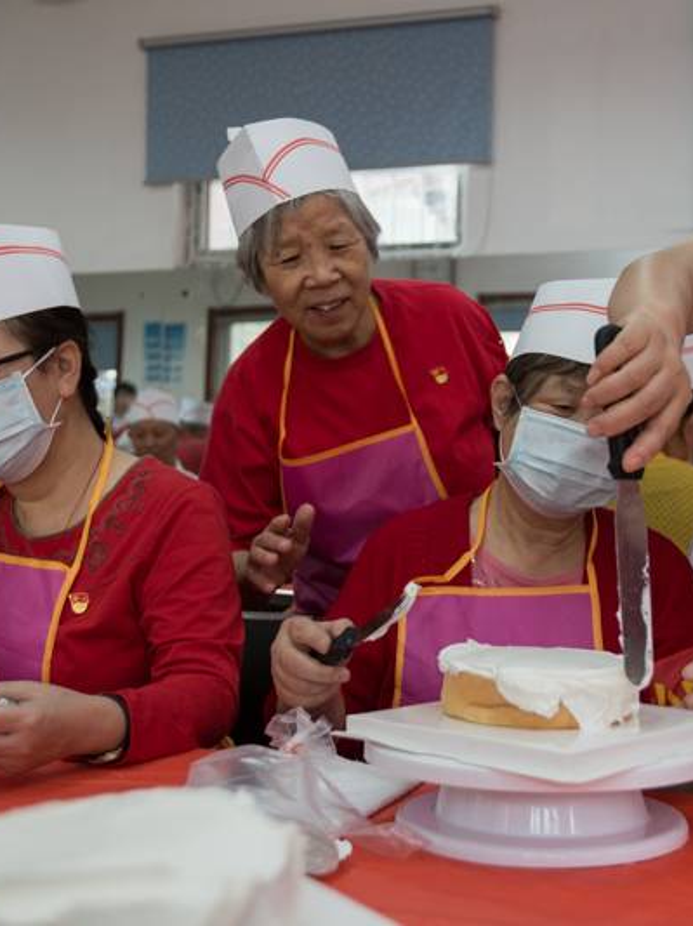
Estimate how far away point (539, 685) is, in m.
1.245
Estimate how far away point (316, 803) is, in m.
1.290
